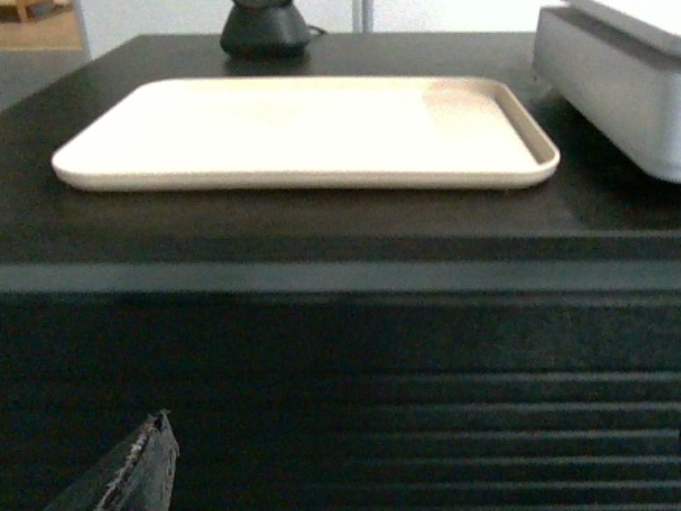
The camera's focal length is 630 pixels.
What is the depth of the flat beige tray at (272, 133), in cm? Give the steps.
Real size ≈ 30.6 cm
Opposite edges: (76, 134), (544, 132)
Size in the image = √((544 − 76)² + (134 − 132)²) = 468 px
Depth = focal length × real size ÷ size in the image = 630 × 30.6 ÷ 468 = 41.2 cm
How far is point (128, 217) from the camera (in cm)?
33.3
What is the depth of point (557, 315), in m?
0.327
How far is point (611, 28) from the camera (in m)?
0.385
